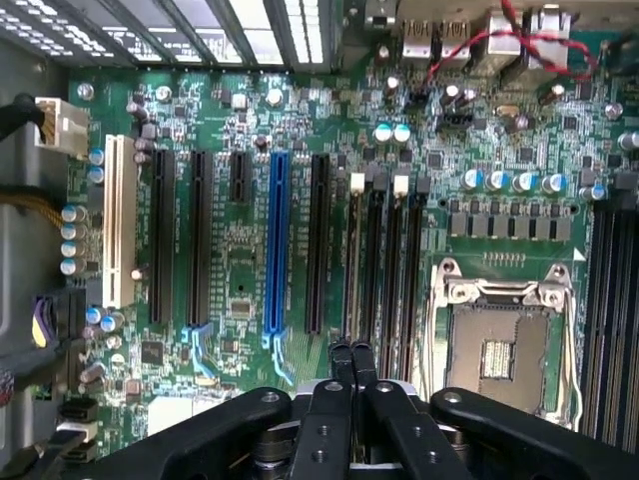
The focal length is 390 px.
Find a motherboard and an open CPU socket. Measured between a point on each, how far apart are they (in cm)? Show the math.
Motherboard: at (251, 290), depth ≈ 20.7 cm
Open CPU socket: at (499, 345), depth ≈ 20.1 cm
Gap across the image ≈ 13.1 cm
Depth gap = 20.7 − 20.1 = 0.6 cm
Total distance = √(gap across the image² + depth gap²) = √(13.1² + 0.6²) = 13.1 cm
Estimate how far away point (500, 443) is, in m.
0.09
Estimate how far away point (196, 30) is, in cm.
16.3
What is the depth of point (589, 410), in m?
0.20
